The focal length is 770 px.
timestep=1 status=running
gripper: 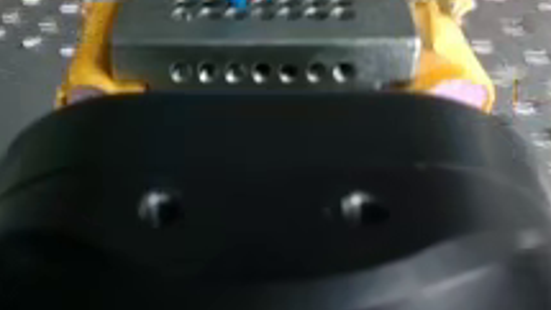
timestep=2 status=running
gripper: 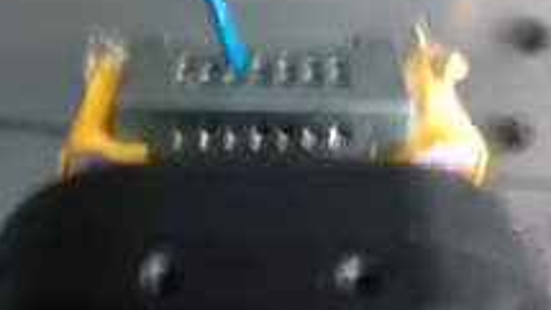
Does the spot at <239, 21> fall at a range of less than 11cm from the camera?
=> no
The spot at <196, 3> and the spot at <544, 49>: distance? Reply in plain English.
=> It comes to 11.1cm.
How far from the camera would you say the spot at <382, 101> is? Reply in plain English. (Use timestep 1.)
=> 9.3cm, roughly.
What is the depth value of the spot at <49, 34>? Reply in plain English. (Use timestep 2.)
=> 27.3cm or so.
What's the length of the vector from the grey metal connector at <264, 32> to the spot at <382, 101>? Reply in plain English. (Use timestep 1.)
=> Roughly 3.1cm.
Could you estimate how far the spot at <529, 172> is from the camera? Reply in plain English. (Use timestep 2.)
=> It's 25.4cm away.
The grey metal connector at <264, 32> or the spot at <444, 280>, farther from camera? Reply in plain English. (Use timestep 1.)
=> the grey metal connector at <264, 32>
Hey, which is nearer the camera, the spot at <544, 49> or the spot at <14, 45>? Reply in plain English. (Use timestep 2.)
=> That's the spot at <544, 49>.
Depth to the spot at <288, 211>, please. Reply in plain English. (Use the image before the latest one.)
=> That's 7.7cm.
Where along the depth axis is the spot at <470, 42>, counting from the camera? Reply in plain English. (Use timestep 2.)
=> Roughly 24.2cm.
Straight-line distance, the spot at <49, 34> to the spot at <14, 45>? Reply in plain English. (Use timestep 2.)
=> It comes to 1.6cm.
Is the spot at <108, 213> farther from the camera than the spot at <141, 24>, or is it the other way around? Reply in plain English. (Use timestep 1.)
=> The spot at <141, 24> lies farther out.
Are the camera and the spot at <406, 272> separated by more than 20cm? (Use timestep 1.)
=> no
